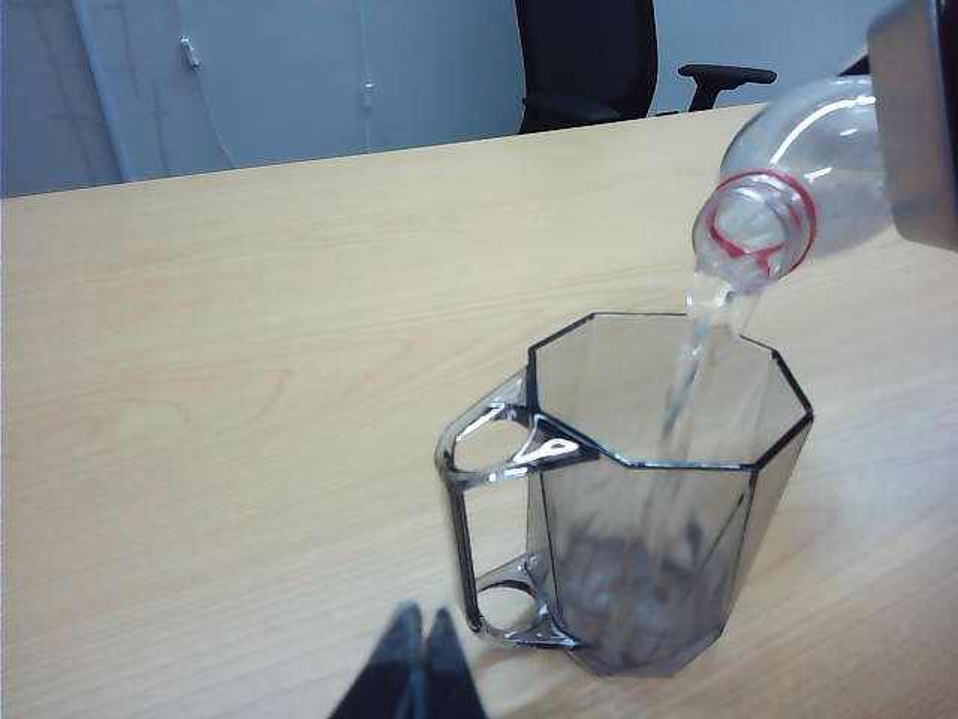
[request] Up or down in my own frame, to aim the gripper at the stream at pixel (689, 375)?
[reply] Shift down.
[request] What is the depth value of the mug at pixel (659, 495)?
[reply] Around 171mm.
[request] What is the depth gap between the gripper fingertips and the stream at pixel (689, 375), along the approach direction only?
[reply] About 132mm along the axis.
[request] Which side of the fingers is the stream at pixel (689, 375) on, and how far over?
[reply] Best guess: 74mm right.
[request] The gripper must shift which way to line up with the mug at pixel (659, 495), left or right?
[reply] That's right.
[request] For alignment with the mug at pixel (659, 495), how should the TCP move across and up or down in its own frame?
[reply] It's 51mm right and 33mm down in the gripper's frame.
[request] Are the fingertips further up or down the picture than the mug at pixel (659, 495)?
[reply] In the picture, the fingertips appear further down.
